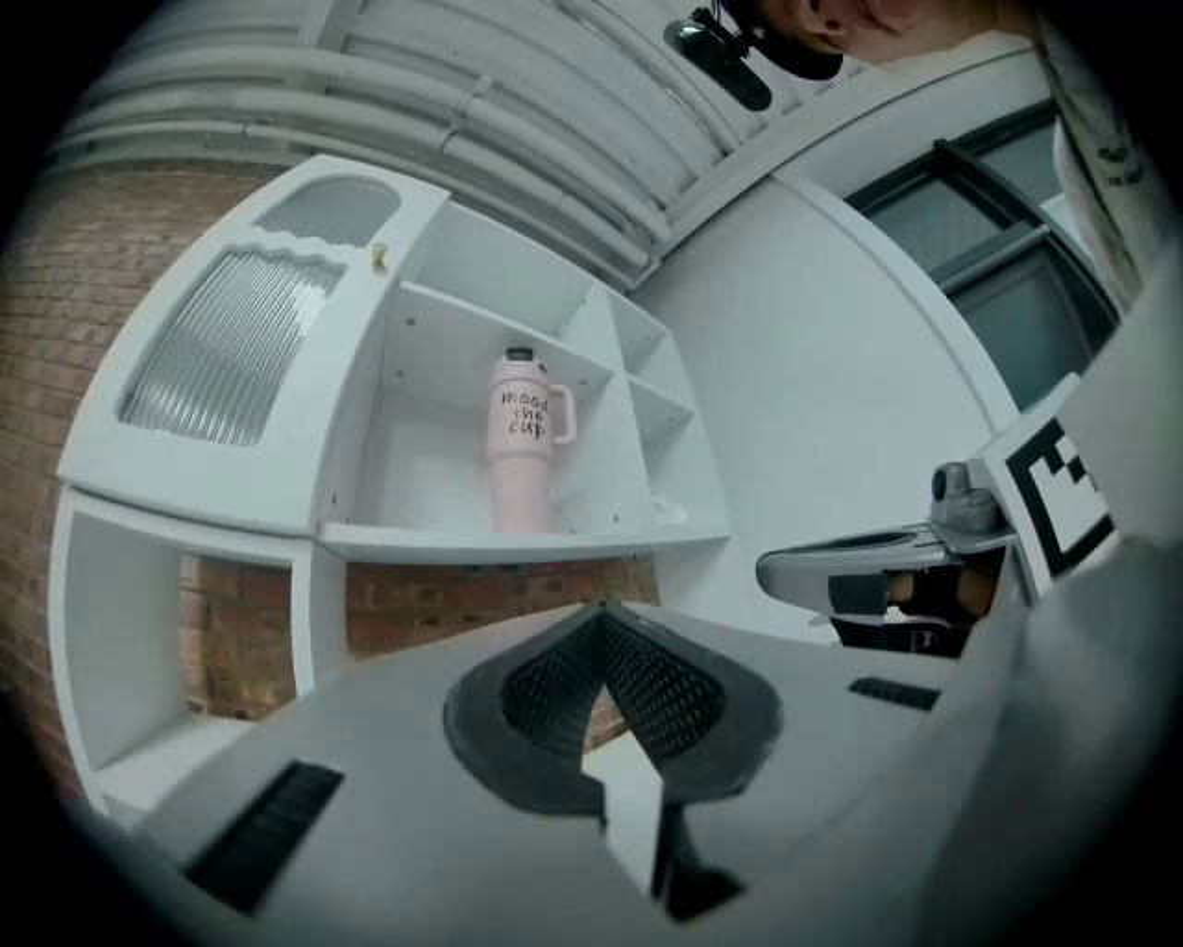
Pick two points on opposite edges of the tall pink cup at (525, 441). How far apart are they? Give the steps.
Real span ≈ 11.1 cm
Edge pixels: (487, 441), (568, 441)
Apparent span = 568 - 487 = 81 px
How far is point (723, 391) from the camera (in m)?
0.969
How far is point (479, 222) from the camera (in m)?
0.439
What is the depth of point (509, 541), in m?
0.267
